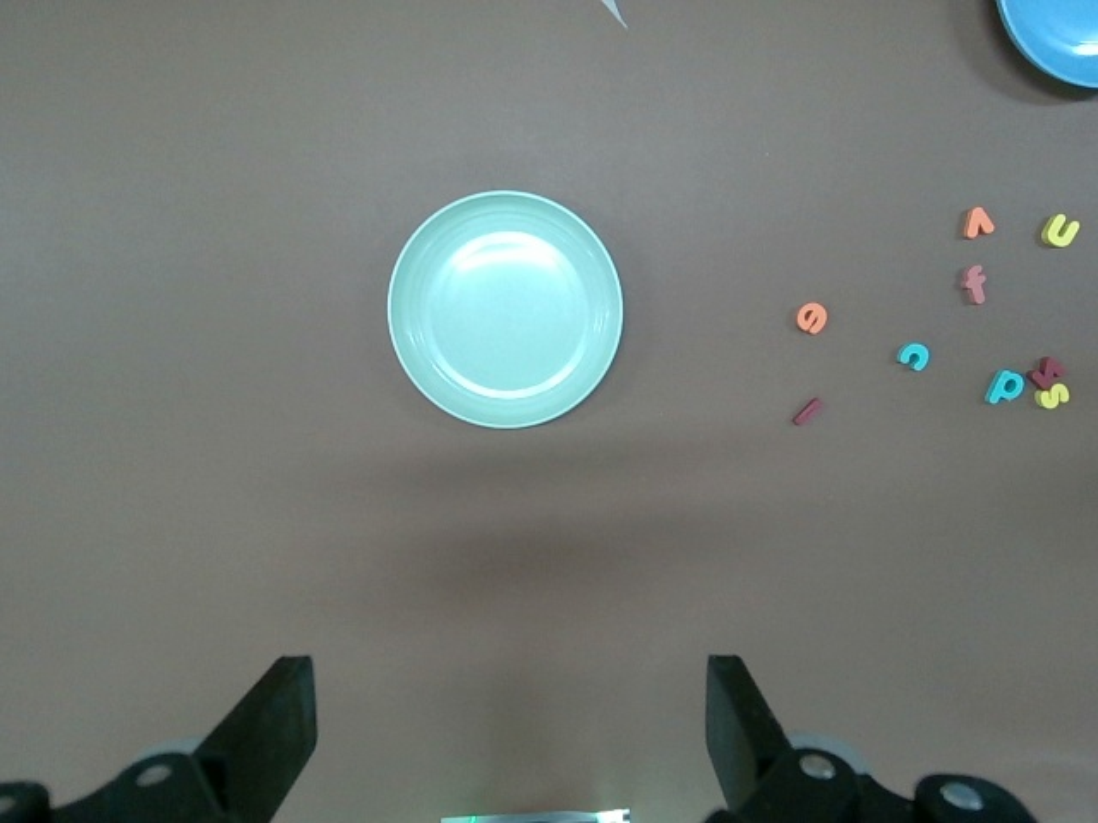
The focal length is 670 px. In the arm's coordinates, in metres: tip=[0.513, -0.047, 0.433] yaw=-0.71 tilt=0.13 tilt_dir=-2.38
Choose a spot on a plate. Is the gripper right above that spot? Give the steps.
Plate: pixel (505, 290)
Spot straight below the gripper: (548, 384)
Offset right in the image: about -0.036 m
Offset up in the image: about 0.081 m
Image right, in the arm's axes = (cos(yaw), sin(yaw)) = (cos(-0.71), sin(-0.71)) = (0.758, -0.652)
Image up, in the arm's axes = (-sin(yaw), cos(yaw)) = (0.652, 0.758)
Move = offset right * image right + offset up * image up = -0.036 * (0.758, -0.652) + 0.081 * (0.652, 0.758) = (0.026, 0.085) m
Target = tip + move = (0.513, -0.047) + (0.026, 0.085) = (0.539, 0.038) m
Distance to move = sqrt(0.026^2 + 0.085^2) = 0.089 m
Lined up (within 0.02 m)? 0.089 >= 0.02, so no
